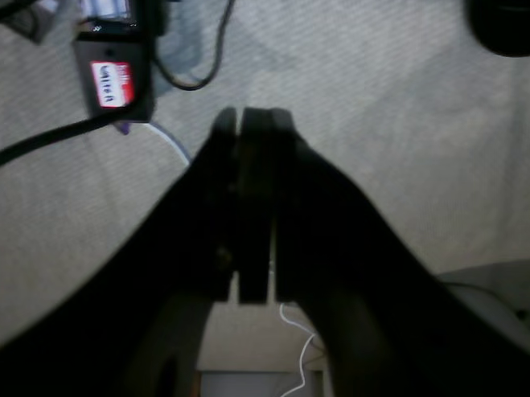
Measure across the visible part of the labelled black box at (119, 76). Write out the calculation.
True span ~ 9.5 cm
Endpoints: (82, 81), (150, 72)
Span in the image = sqrt((150 - 82)**2 + (81 - 72)**2) = 69 px
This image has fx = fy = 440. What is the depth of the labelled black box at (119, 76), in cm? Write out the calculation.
Depth = focal length * true span / span in the image = 440 * 9.5 / 69 = 60.6 cm
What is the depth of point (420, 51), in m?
0.646
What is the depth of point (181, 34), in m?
0.605
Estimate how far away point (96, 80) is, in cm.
59.4
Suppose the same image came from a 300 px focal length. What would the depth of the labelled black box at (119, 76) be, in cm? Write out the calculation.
Depth = focal length * true span / span in the image = 300 * 9.5 / 69 = 41.3 cm
